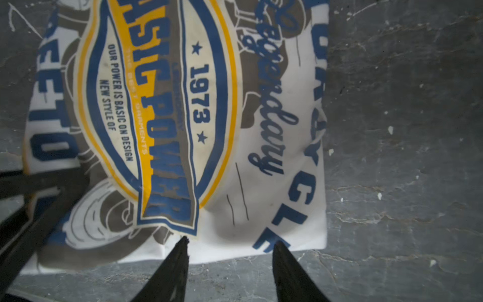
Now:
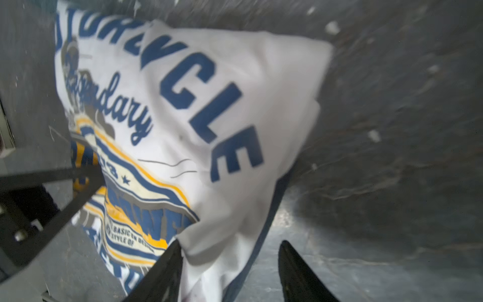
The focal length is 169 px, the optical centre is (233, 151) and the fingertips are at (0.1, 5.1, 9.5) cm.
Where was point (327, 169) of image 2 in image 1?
[347, 204]
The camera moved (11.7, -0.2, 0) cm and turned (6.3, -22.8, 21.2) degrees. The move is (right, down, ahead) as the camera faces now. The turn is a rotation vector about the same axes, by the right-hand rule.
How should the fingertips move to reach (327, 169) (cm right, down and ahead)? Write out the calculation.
In image 1: (347, 204)
Lens distortion: small
Without the rotation = (347, 204) rotated by (-6.3, 22.8, -21.2) degrees = (527, 171)
Shift in x = 527 - 327 = 200 px
Pixels from centre = 527 - 233 = 294 px
Depth = (focal length × move right - pixels from centre × move ahead) / shift = (169 × 11.7 - 294 × 0) / 200 = (1977.3 - 0) / 200 = 1977.3 / 200 = 9.9 cm
Right of the camera = (x - centre x) × depth / focal length = (327 - 233) × 9.9 / 169 = 5.5 cm
Down from the camera = (y - centre y) × depth / focal length = (169 - 151) × 9.9 / 169 = 1.1 cm
Offset = (right, down, depth) - fingertips = (5.5, 1.1, 9.9) - (0.1, 5.1, 9.5) = (5.4, -4.0, 0.4) cm
Is that point where the fingertips would close? no
